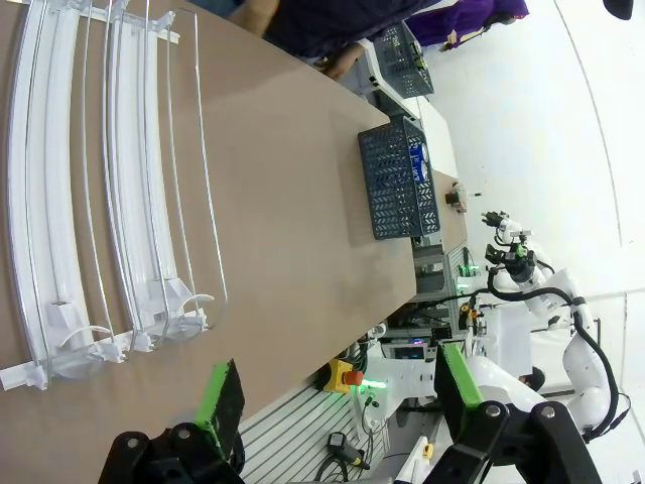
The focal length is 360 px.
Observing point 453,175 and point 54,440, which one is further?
point 453,175

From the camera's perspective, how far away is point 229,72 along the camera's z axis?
1.590 ft

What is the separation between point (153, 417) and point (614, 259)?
489.8 centimetres

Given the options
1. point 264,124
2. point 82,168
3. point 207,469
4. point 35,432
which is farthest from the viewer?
point 264,124

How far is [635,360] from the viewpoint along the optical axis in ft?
11.414

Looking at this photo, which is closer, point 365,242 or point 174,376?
point 174,376

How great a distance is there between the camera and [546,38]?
11.248 feet

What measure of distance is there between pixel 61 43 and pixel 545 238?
4.741 metres

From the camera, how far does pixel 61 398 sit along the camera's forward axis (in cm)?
24.5

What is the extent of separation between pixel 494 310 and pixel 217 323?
8.940ft

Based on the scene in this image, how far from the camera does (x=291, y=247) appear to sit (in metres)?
0.591

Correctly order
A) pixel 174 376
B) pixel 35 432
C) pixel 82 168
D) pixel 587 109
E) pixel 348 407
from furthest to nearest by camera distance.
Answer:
pixel 587 109, pixel 348 407, pixel 174 376, pixel 82 168, pixel 35 432

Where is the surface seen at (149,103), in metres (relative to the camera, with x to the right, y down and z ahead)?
(-0.206, -0.180, 0.356)

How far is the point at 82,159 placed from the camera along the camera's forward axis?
286 millimetres

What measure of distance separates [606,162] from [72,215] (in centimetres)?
489.7

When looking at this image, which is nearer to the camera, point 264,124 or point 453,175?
point 264,124

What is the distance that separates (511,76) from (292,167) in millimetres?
4479

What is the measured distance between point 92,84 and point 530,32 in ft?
16.607

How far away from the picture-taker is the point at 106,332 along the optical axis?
0.294 metres

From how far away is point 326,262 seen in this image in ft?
2.238

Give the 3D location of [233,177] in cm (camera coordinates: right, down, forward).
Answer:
(-13.4, -11.4, 48.3)

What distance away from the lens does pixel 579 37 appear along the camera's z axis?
3203 millimetres

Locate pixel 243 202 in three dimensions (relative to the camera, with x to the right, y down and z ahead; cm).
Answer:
(-12.1, -8.2, 49.7)
